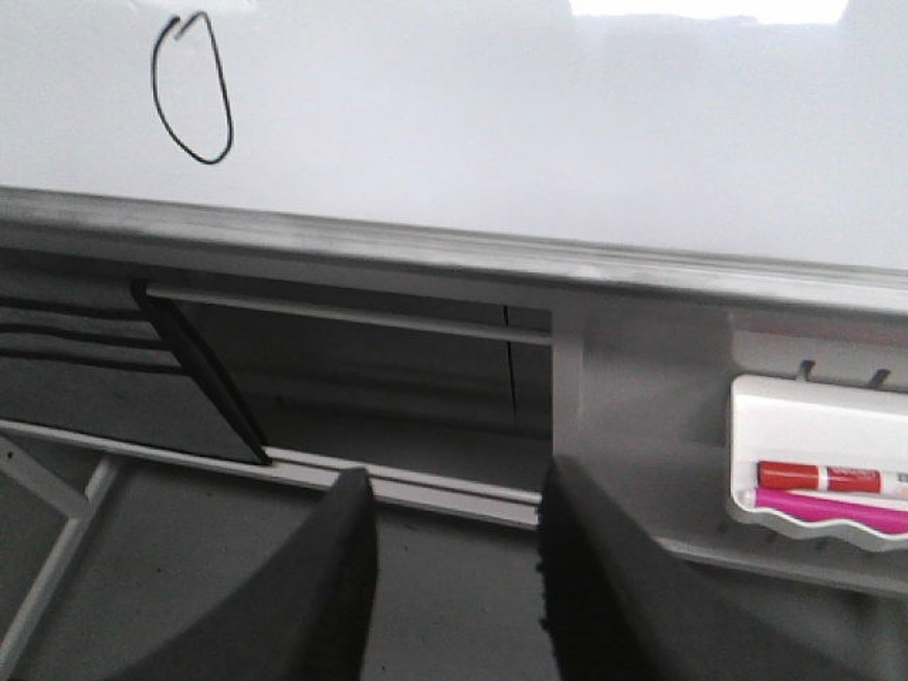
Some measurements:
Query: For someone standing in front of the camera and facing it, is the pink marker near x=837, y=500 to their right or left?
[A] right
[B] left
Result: B
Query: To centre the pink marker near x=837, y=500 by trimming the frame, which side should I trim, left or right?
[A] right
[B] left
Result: B
